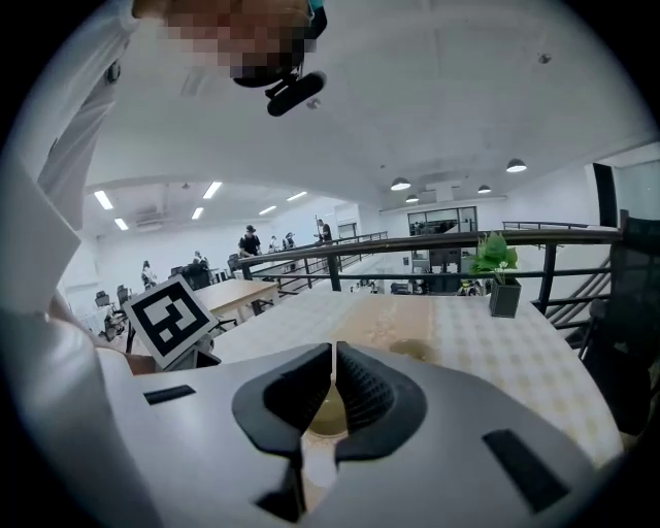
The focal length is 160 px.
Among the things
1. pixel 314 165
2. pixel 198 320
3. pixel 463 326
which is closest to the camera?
pixel 198 320

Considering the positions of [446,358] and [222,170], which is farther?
[222,170]

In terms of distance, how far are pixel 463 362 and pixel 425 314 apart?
0.818 ft

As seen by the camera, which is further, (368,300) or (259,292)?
(259,292)

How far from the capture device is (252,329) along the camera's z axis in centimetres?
57.4

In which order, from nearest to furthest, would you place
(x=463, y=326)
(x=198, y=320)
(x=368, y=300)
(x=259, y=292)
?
(x=198, y=320)
(x=463, y=326)
(x=368, y=300)
(x=259, y=292)

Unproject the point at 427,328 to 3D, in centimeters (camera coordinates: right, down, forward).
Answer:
(29.6, 20.0, 43.0)

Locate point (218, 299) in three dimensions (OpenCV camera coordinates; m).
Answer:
(-0.932, 0.277, 1.069)

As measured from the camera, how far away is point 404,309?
0.569 meters

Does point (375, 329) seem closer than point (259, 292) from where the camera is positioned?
Yes

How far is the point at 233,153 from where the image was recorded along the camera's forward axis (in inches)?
65.33

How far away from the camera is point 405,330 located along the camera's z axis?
0.445 meters

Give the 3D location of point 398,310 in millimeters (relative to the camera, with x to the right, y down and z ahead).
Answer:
(253, 179, 571)

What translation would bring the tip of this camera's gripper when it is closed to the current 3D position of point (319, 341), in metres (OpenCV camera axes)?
(-0.040, 0.191, 0.358)

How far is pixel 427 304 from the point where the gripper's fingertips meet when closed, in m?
0.611

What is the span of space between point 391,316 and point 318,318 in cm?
29.0

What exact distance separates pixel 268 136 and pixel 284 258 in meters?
1.973

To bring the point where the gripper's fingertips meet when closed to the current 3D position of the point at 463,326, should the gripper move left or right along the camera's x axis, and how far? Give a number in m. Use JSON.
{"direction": "right", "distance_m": 0.412}

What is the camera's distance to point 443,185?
13.505 feet

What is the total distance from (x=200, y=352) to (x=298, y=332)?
1.518ft

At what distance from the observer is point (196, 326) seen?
4.12 inches

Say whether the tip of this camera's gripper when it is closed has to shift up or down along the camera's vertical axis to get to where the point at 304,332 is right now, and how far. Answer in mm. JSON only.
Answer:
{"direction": "down", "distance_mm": 189}

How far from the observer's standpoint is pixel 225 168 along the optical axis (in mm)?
1706

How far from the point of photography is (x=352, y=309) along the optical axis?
0.646m

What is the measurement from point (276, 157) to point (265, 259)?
1818mm

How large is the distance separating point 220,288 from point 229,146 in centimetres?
186.6

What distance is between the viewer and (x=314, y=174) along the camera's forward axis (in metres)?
2.877
